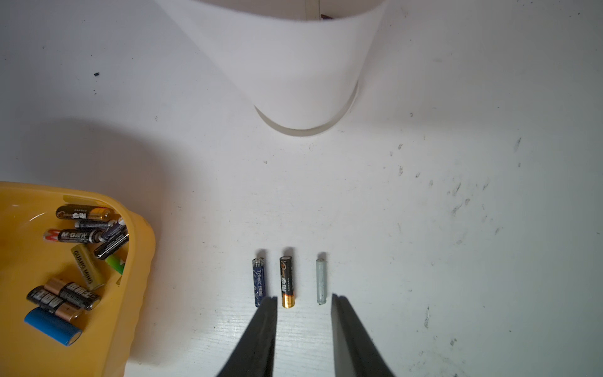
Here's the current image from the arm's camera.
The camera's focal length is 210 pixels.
If the hand keeps moving straight where it points, how far until the fingertips are level with the slim silver battery @ (321, 263)? (Unit: cm) Roughly is fine.
approximately 11 cm
Is the pointing axis of your fingers within 5 cm of the black-and-copper battery @ (287, 292)? Yes or no?
no
Give the distance from the end effector fingertips to the blue battery @ (258, 262). (Unit: cm) Roughly is fine.
approximately 15 cm
lateral offset of the slim silver battery @ (321, 263) from the gripper fingers? (Unit: cm) Roughly is fine.
right: 2 cm
How much does the wrist need to advance for the fingertips to be even with the black-and-copper battery @ (287, 292)? (Unit: cm) Roughly is fine.
approximately 9 cm
